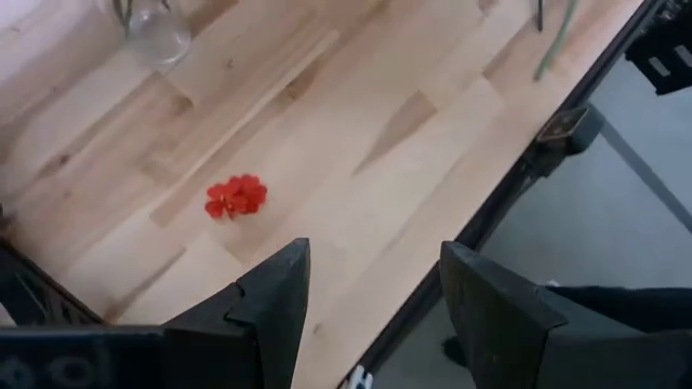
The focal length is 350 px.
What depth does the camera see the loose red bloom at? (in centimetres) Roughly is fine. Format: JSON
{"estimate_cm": 31}

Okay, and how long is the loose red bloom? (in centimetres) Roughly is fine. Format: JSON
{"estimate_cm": 5}

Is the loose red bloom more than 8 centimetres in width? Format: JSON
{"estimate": false}

